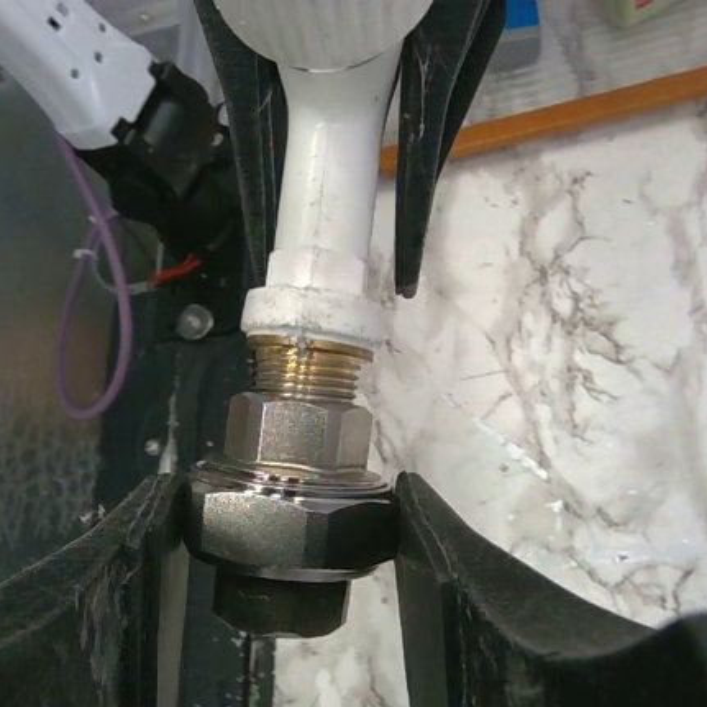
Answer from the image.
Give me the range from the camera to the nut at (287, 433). Somewhere near 5.0 inches.
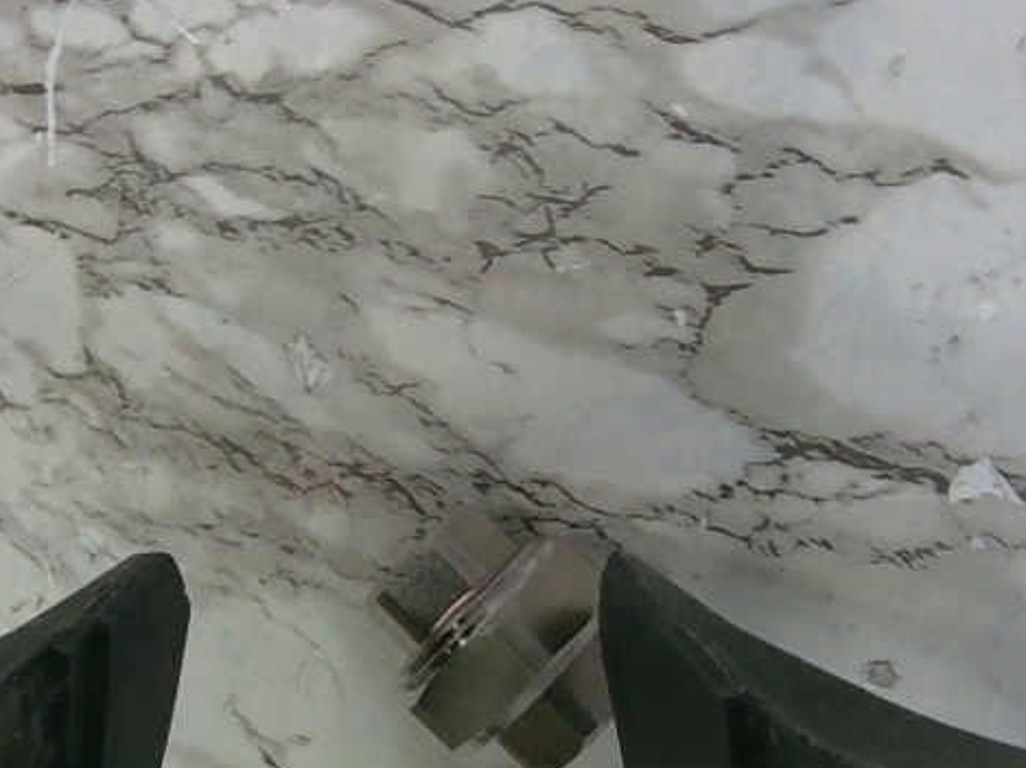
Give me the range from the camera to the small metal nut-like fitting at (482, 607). Somewhere near 6.4 inches.
